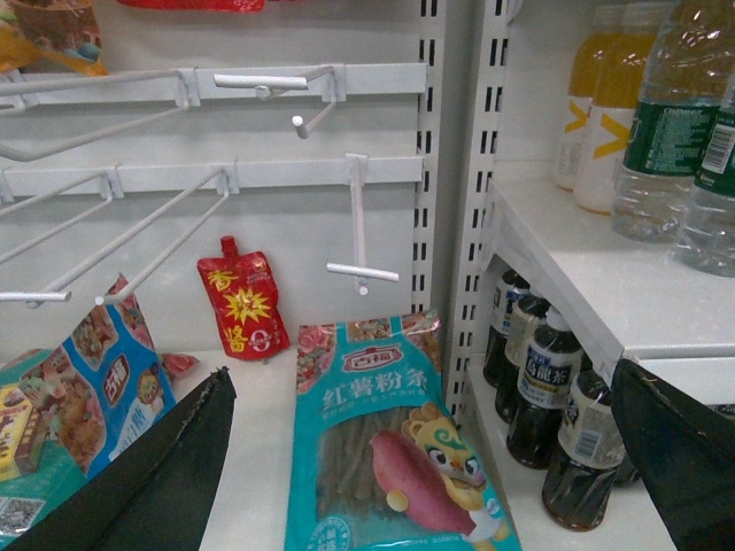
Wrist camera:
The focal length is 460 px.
the red packet at <238, 280>_width: 0.087 metres
the red packet at <238, 280> maximum length: 0.178 metres
depth at the red packet at <238, 280>: 0.602 metres
the teal snack bag at <386, 475> depth estimate: 0.424 metres
distance the teal snack bag at <386, 475> to the red packet at <238, 280>: 0.318 metres
